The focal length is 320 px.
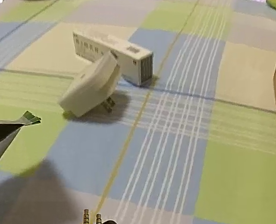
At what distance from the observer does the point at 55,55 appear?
1.516ft

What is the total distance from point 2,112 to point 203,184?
0.237 metres

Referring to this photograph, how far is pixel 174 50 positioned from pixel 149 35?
2.47 inches

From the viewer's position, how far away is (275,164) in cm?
29.6

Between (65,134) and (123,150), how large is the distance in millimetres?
63

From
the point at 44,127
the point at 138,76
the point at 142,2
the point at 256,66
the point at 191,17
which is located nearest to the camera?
the point at 44,127

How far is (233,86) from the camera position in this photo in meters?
0.402

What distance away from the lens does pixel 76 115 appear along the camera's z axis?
13.38 inches

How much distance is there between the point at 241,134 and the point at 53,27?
0.379 metres

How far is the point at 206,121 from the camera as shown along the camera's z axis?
1.129ft

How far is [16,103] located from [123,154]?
156 millimetres

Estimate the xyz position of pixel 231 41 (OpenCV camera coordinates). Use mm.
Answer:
(153, -121, 512)

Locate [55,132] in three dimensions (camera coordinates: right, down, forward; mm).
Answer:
(-84, 20, 325)

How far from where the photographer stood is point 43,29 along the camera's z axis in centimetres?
54.1

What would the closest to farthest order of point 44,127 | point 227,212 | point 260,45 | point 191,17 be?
point 227,212
point 44,127
point 260,45
point 191,17

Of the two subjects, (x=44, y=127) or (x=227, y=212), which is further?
(x=44, y=127)

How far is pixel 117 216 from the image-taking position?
243mm

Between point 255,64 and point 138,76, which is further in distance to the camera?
point 255,64

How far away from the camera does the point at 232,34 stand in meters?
0.535

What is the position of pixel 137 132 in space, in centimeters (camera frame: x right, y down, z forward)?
(-0.1, 2.1, 32.5)

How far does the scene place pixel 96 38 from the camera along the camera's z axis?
0.417 m

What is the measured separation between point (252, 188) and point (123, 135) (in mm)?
135
